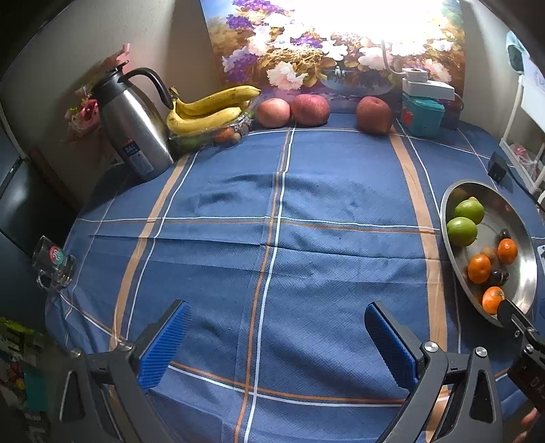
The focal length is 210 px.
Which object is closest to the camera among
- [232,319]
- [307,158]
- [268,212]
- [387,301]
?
[387,301]

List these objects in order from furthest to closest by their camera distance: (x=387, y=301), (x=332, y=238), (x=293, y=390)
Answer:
(x=332, y=238)
(x=387, y=301)
(x=293, y=390)

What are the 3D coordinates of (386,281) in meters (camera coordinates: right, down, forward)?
(0.127, 0.048, 0.213)

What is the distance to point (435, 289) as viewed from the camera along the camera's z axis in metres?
0.193

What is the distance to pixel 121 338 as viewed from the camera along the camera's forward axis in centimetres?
22.9

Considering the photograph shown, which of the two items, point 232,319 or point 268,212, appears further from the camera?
point 268,212

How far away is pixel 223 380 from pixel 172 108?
1.568 ft

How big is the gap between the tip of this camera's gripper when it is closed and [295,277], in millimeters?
111

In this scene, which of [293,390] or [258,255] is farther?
[258,255]

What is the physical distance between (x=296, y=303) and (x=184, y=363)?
6.14 inches

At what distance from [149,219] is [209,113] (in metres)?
0.260

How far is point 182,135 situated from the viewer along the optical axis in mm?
369

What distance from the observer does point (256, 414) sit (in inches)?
6.46

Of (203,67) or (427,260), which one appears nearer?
(427,260)

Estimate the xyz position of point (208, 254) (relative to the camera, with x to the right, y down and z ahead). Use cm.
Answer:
(-9.2, 1.9, 27.5)

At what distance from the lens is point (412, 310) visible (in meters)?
0.190

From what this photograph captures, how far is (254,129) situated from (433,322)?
1.546 feet

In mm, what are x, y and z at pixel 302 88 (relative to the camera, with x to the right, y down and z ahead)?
(60, -340, 377)

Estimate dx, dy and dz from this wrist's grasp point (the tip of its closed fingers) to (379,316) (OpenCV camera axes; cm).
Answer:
(5.2, 0.3, -4.0)

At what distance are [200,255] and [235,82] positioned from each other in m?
0.406

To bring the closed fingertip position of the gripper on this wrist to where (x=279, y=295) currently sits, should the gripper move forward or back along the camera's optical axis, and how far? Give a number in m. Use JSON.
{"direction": "forward", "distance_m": 0.101}

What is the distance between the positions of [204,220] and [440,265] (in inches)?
13.41

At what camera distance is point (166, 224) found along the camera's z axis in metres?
0.320

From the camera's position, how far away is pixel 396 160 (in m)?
0.297

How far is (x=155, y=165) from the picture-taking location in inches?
15.26

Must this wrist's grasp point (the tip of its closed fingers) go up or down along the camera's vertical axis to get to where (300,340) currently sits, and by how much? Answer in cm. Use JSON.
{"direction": "down", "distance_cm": 7.1}

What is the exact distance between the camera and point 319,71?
1.105ft
